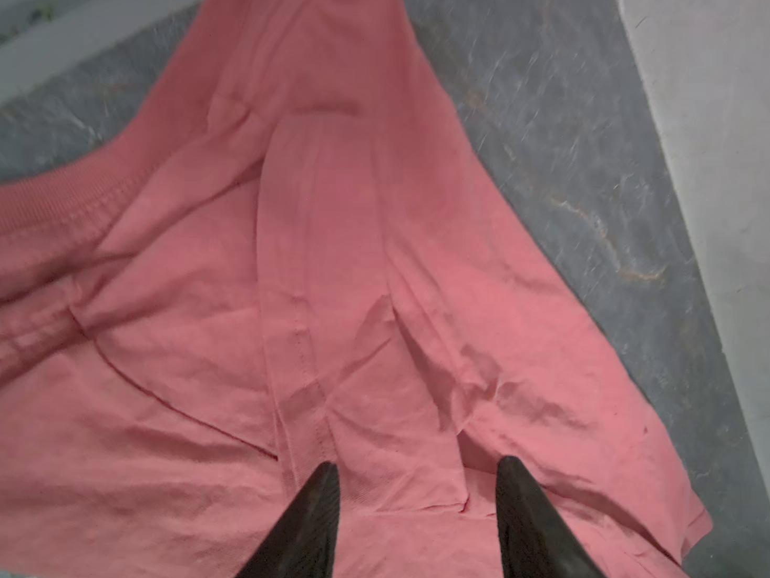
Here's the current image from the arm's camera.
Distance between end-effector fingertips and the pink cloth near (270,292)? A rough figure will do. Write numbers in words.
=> eleven centimetres
